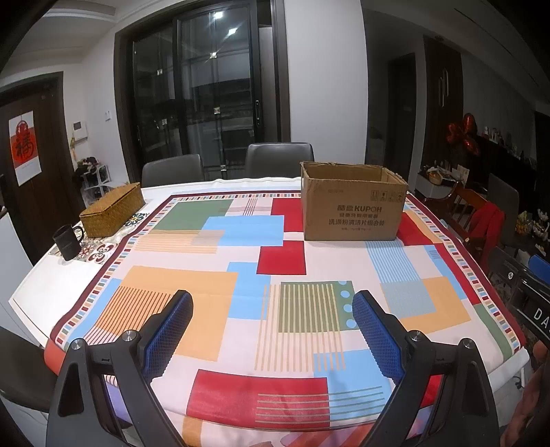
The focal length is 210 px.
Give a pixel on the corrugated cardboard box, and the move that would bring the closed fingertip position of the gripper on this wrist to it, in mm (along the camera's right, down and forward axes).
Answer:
[350,213], offset (170, -79, 306)

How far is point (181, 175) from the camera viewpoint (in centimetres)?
99.2

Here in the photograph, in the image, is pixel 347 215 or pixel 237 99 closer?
pixel 347 215

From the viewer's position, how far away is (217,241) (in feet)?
1.66

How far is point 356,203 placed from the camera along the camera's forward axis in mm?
421

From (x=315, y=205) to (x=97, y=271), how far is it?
57.6cm

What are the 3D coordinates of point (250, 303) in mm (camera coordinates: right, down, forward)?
(-38, 119, 349)

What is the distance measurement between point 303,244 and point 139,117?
2.06 meters

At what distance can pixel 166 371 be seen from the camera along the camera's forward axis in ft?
0.76

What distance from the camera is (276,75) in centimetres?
125.5

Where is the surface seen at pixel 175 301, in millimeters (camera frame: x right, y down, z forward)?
(-48, 33, 93)

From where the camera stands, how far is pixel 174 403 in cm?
19.0

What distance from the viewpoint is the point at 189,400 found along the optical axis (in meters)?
0.20

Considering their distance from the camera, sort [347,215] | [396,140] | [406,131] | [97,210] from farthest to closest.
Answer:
[396,140]
[406,131]
[97,210]
[347,215]

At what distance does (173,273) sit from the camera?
415mm

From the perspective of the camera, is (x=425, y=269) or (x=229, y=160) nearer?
(x=425, y=269)

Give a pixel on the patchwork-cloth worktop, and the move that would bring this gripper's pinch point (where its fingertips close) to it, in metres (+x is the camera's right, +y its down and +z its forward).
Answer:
[213,303], offset (-0.103, 0.087, 0.219)

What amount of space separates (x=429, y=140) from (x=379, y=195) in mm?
2551

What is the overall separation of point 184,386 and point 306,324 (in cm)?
20.7
